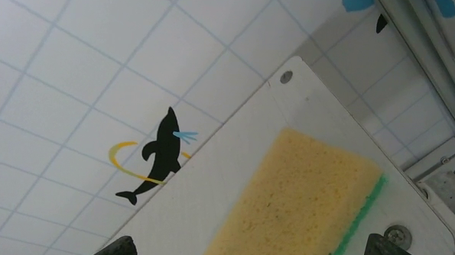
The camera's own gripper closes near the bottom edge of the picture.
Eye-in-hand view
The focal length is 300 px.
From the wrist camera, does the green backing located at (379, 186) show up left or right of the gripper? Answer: Right, I think.
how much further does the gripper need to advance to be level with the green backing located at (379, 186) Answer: I'd say 53 mm.
